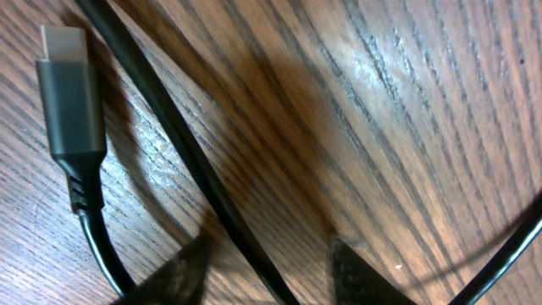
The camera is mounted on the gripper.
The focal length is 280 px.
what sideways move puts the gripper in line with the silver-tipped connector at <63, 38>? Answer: 0.046 meters left
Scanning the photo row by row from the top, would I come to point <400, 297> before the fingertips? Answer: no
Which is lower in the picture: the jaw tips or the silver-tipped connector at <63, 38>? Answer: the jaw tips
